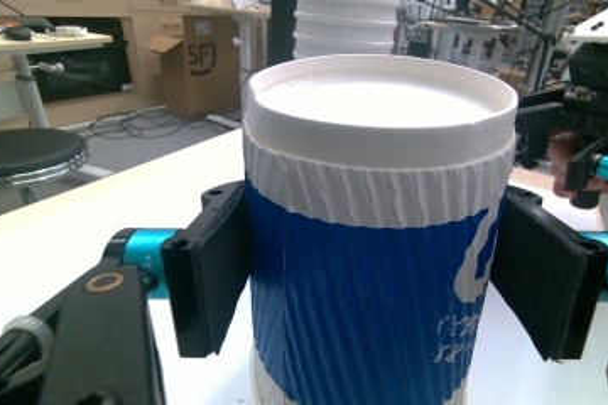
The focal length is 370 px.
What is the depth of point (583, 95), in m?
0.288
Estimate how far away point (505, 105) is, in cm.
7.5
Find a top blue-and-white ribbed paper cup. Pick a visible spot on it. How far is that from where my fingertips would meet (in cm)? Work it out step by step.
Where the fingertips would meet: pixel (366, 222), depth ≈ 11.2 cm
Top blue-and-white ribbed paper cup: pixel (379, 130), depth ≈ 6.1 cm
Forward = object depth − fingertip depth = 6.1 − 11.2 = -5.1 cm
Right of the fingertips ≈ -0.3 cm
Down from the fingertips ≈ -1.8 cm
Straight-line distance = √(forward² + right² + down²) = √((-5.1)² + (-0.3)² + (-1.8)²) = 5.4 cm
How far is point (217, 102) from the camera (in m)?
2.520
